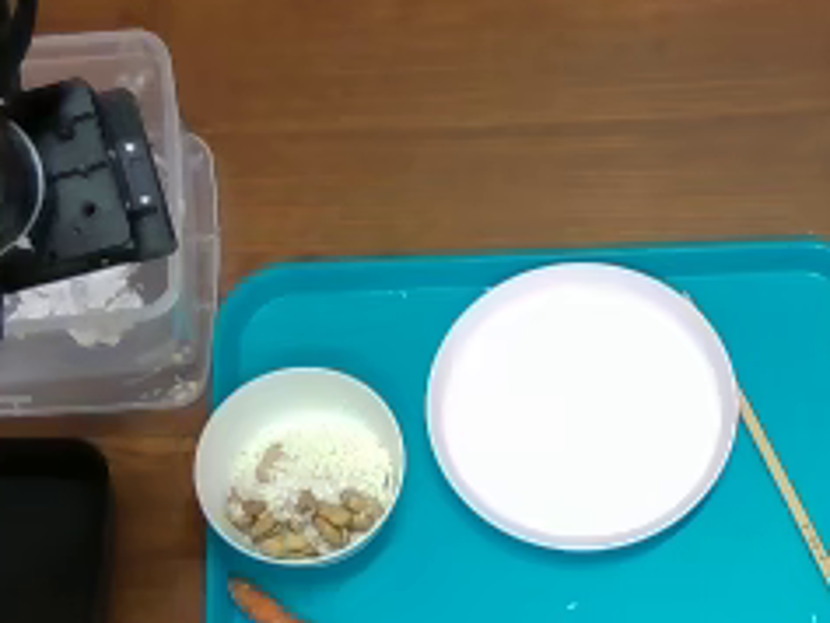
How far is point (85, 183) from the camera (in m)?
0.601
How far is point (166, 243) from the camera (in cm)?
62.2
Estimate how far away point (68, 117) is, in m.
0.601
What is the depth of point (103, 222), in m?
0.601
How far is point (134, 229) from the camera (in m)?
0.603
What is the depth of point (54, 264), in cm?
60.0
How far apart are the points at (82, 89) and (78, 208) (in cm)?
4.5
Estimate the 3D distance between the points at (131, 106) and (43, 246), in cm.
7.1
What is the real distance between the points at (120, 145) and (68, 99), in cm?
2.8
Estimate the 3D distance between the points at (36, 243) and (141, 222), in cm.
4.3
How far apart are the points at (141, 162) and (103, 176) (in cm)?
2.5
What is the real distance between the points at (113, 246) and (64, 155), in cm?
3.9
